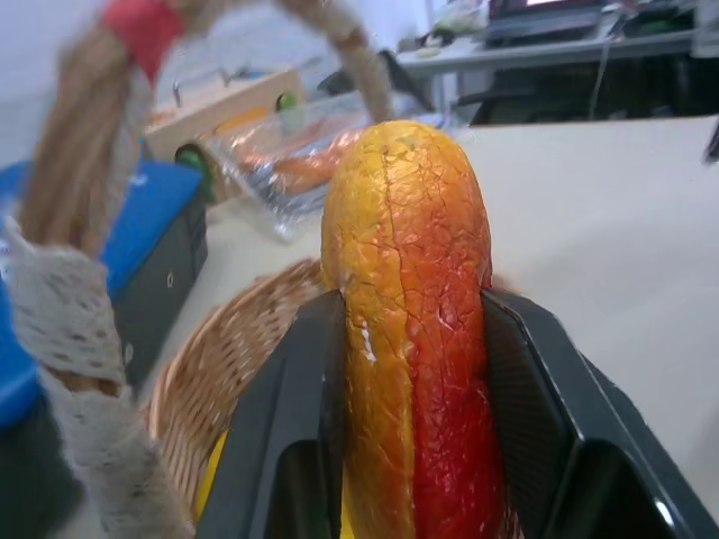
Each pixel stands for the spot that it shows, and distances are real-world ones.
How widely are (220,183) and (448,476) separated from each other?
0.61 meters

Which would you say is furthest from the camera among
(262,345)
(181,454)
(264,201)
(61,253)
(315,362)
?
(264,201)

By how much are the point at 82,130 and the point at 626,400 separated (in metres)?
0.11

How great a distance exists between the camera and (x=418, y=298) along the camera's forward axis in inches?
3.05

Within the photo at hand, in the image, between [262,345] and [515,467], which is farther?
[262,345]

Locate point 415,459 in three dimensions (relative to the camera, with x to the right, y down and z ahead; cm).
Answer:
(0.9, 3.0, 6.9)

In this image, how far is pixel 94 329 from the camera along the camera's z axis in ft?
0.33

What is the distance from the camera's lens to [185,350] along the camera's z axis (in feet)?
0.74

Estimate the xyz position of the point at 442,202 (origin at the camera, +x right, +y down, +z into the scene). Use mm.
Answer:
(16, -14, 87)

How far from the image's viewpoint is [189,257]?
0.44m

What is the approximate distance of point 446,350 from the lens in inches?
2.96

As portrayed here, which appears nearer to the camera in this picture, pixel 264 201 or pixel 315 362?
pixel 315 362

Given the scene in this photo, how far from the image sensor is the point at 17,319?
94 millimetres

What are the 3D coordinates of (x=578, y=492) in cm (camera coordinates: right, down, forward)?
(2.9, 3.0, 5.9)

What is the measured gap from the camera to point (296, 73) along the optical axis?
2.288 feet

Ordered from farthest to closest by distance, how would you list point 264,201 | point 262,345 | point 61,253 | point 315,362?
point 264,201 > point 262,345 > point 61,253 > point 315,362

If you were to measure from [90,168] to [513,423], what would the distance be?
9.9 centimetres

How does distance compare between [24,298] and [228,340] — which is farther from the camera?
[228,340]

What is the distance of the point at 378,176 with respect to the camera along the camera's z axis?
90 mm

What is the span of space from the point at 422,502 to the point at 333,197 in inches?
2.44

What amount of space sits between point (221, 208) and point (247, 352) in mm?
428

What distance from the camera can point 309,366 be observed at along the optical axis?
6.4 centimetres
